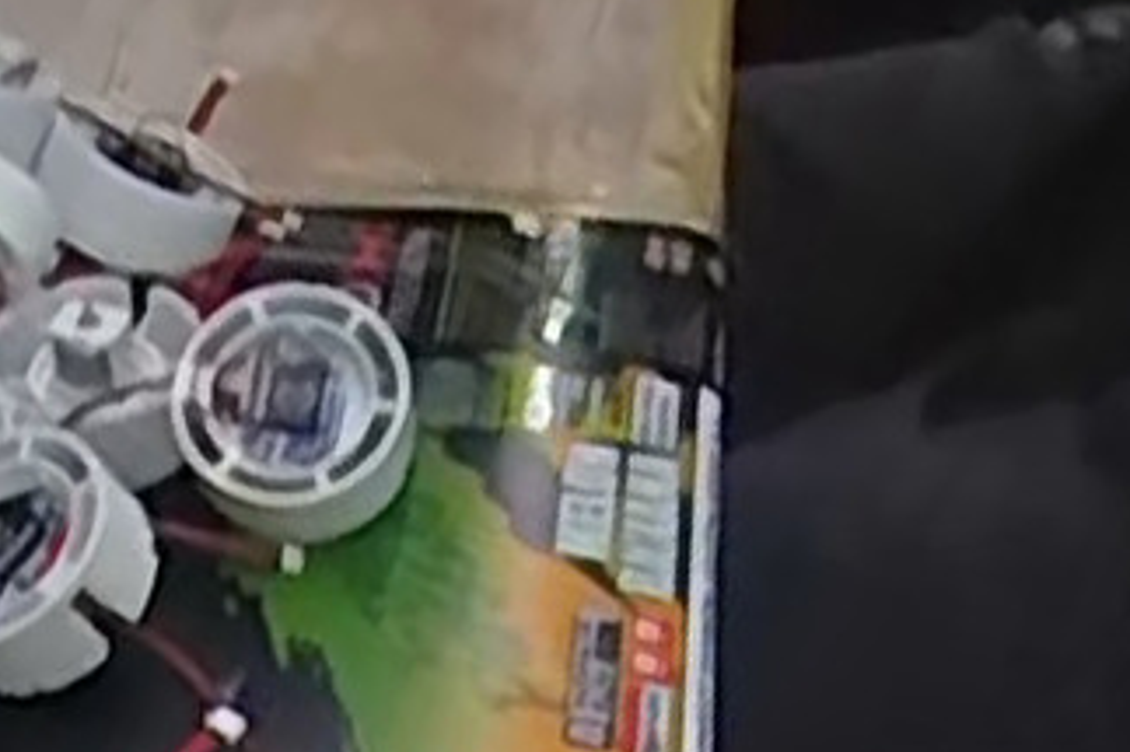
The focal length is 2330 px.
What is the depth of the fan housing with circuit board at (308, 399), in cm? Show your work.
Edge pixels: (295, 281), (295, 549)
Actual span ~ 6.2 cm
Span in pixels = 549 - 281 = 268 px
Depth = focal length * actual span / span in pixels = 2330 * 6.2 / 268 = 53.9 cm
